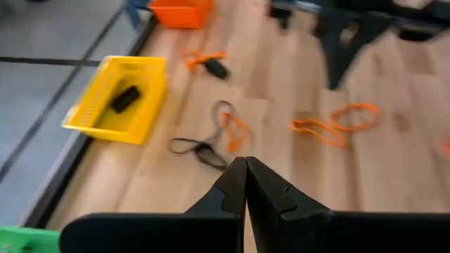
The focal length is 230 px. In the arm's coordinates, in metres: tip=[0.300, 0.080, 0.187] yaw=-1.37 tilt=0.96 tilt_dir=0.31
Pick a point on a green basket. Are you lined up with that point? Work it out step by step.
Green basket: at (22, 239)
Where the gripper would land if it went straight down: (261, 236)
Gap right in the picture ~ -0.283 m
Gap up in the picture ~ -0.002 m
Picture right, in the arm's axes = (cos(yaw), sin(yaw)) = (cos(-1.37), sin(-1.37)) = (0.199, -0.980)
Picture up, in the arm's axes = (-sin(yaw), cos(yaw)) = (0.980, 0.199)
Move = gap right * picture right + gap up * picture up = -0.283 * (0.199, -0.980) + (-0.002) * (0.980, 0.199) = (-0.058, 0.277) m
New position = tip + move = (0.300, 0.080) + (-0.058, 0.277) = (0.242, 0.357) m
Distance to move = sqrt((-0.058)**2 + 0.277**2) = 0.283 m
Lined up (within 0.02 m)? 0.283 >= 0.02, so no
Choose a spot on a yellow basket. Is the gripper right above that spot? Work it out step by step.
Yellow basket: at (124, 71)
Where the gripper would land if it went straight down: (261, 236)
Gap right in the picture ~ -0.225 m
Gap up in the picture ~ 0.278 m
Picture right, in the arm's axes = (cos(yaw), sin(yaw)) = (cos(-1.37), sin(-1.37)) = (0.199, -0.980)
Picture up, in the arm's axes = (-sin(yaw), cos(yaw)) = (0.980, 0.199)
Move = gap right * picture right + gap up * picture up = -0.225 * (0.199, -0.980) + 0.278 * (0.980, 0.199) = (0.228, 0.276) m
New position = tip + move = (0.300, 0.080) + (0.228, 0.276) = (0.528, 0.356) m
Distance to move = sqrt(0.228**2 + 0.276**2) = 0.358 m
Lined up (within 0.02 m)? 0.358 >= 0.02, so no
